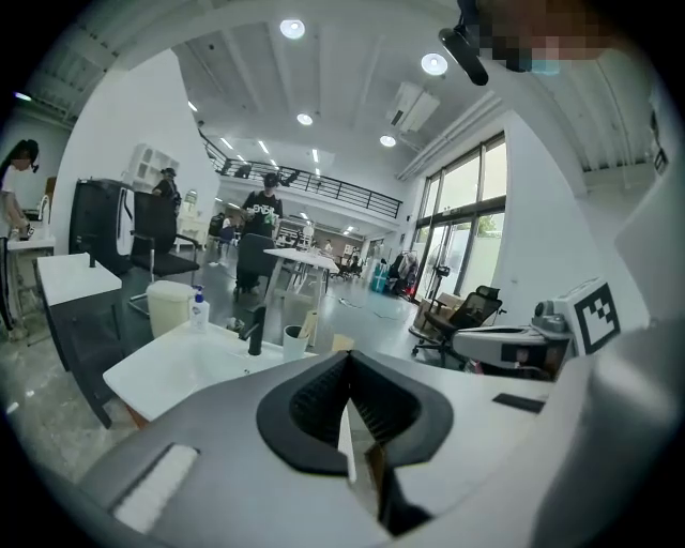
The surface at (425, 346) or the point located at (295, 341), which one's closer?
The nearer one is the point located at (295, 341).
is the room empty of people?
No, there are several people in it.
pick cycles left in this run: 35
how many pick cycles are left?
There are 35 pick cycles left in this run.
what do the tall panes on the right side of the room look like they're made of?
They look like glass set in dark frames.
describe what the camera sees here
A fisheye view of a bright, high-ceilinged workspace with black gripper jaws up front, a white sink with a pump bottle behind them, and people, desks and office chairs further back.
